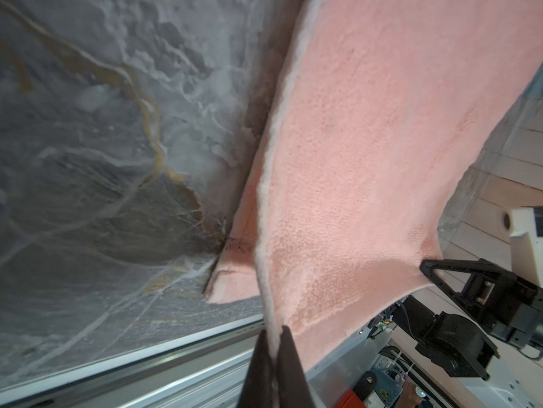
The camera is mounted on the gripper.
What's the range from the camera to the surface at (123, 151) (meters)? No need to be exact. Roughly 0.07 m.
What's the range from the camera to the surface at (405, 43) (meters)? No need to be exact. Roughly 0.11 m.
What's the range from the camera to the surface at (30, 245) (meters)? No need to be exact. Roughly 0.07 m.
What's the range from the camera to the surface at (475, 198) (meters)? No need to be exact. Roughly 0.53 m.
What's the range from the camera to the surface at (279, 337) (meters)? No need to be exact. Roughly 0.08 m.
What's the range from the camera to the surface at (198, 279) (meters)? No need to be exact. Roughly 0.11 m.
